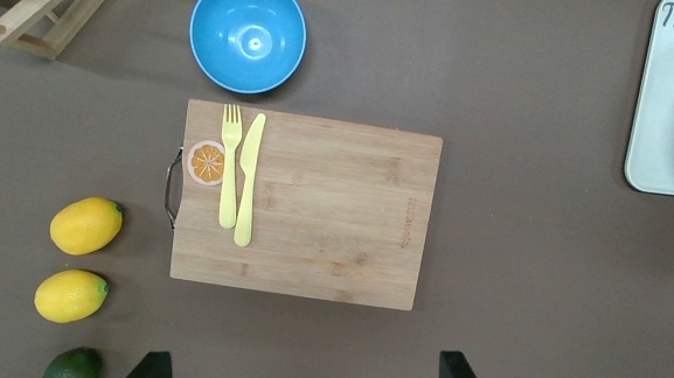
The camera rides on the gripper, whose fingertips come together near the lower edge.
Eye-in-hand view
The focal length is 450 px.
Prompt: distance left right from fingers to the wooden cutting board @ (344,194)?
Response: It's 2.1 centimeters to the right.

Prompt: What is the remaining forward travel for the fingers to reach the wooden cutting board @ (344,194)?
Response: Around 43.2 centimeters to go.

